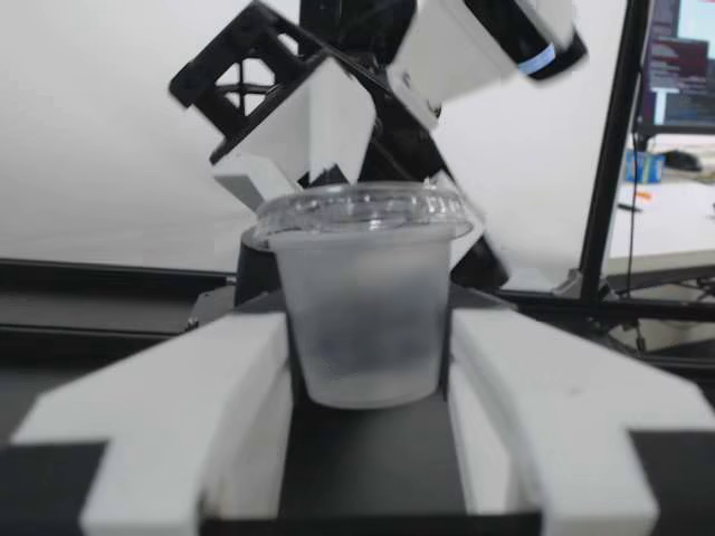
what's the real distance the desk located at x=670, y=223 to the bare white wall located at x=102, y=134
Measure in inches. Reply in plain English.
roughly 35.3 inches
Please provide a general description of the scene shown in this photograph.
A white gripper in the foreground holds a translucent plastic container with a clear lid above a dark surface. Behind it stands a black and white robotic arm against a pale background. At the right, part of a lit screen and a cluttered white work surface are visible.
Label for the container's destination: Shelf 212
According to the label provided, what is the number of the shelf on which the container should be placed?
Shelf 212
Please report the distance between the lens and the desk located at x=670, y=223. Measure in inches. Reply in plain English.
47.1 inches or so.
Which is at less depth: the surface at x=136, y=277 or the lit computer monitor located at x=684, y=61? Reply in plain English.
I'd say the surface at x=136, y=277.
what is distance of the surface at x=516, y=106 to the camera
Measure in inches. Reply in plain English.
Its depth is about 30.2 inches.
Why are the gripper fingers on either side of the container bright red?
The gripper fingers are white, not red.
